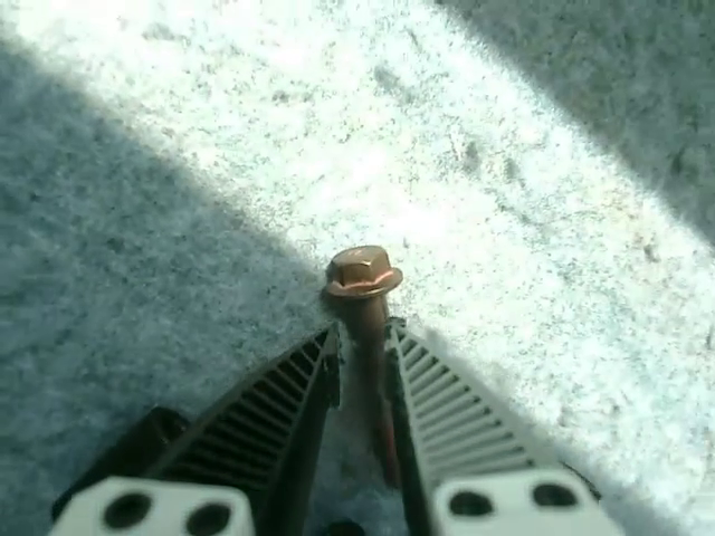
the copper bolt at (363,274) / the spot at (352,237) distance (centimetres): 1.3
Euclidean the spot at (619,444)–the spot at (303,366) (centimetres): 12.5
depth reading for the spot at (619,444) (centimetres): 17.6
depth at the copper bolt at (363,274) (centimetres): 13.4
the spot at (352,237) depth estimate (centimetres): 14.2
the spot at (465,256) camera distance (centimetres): 15.2
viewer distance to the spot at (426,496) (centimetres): 7.6
